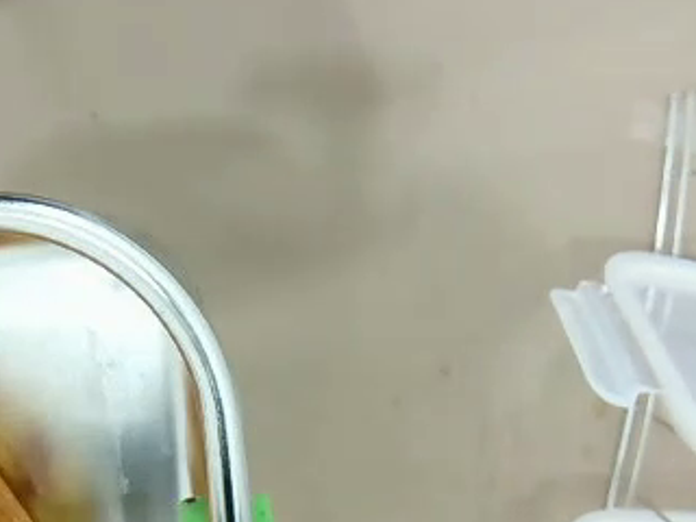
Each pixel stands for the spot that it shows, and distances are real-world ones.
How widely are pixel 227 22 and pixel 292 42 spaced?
0.030 metres

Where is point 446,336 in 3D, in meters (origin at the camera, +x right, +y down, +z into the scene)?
(0.045, 0.033, 0.356)

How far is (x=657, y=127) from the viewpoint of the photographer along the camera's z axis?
35.2 centimetres

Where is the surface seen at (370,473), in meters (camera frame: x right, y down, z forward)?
(0.012, 0.098, 0.360)

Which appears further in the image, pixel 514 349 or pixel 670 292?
pixel 514 349

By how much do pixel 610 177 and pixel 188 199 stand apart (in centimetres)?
19.1

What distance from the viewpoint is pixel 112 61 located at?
1.096ft

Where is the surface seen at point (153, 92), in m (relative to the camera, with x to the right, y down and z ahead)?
(-0.083, -0.076, 0.337)

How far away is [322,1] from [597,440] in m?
0.239

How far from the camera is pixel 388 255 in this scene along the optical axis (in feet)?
1.150

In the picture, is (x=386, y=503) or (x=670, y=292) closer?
(x=670, y=292)

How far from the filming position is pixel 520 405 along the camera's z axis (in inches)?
14.22

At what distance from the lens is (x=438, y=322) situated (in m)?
0.355

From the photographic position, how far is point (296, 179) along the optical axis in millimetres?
345

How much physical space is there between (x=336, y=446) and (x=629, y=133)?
0.655ft

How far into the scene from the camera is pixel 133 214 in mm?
341

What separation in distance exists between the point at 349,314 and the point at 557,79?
0.143 meters

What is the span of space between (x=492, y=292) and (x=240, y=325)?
4.50 inches

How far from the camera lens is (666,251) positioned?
358 mm

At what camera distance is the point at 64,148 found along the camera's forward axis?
0.336m
